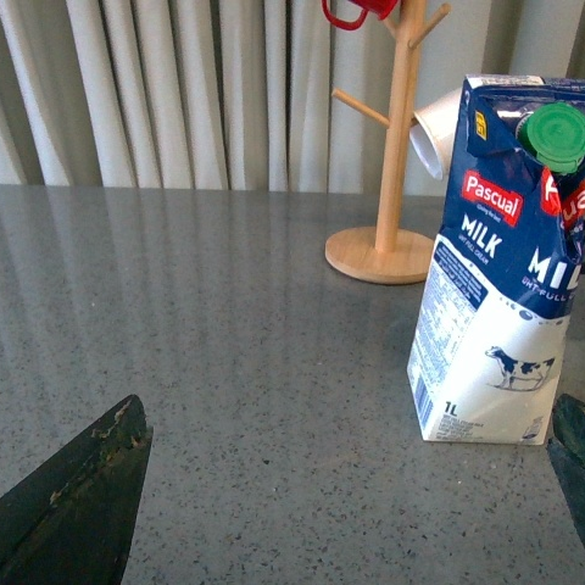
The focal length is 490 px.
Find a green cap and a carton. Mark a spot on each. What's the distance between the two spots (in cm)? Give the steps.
Green cap: pixel (556, 133), depth ~ 21.6 cm
Carton: pixel (485, 360), depth ~ 25.0 cm
Offset across the image ~ 10.7 cm
Depth offset = 25.0 - 21.6 = 3.4 cm
Straight-line distance = sqrt(offset across the image**2 + depth offset**2) = sqrt(10.7**2 + 3.4**2) = 11.2 cm
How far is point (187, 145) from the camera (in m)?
0.704
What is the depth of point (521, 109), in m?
0.224
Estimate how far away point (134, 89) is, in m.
0.655
